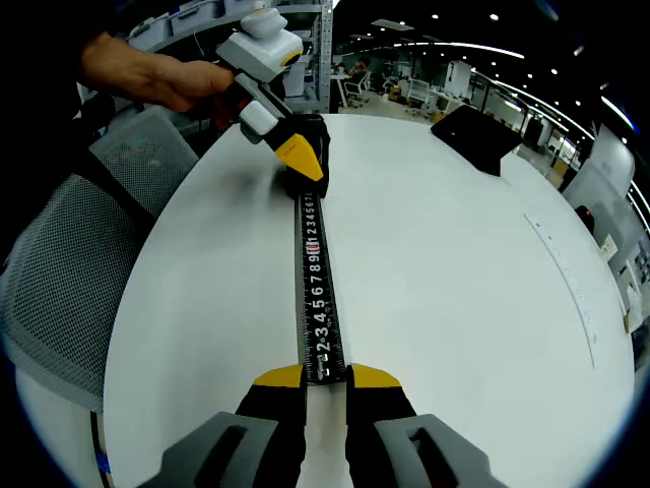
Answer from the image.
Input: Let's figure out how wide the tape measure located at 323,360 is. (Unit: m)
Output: 0.024 meters
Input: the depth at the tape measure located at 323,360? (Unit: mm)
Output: 112 millimeters
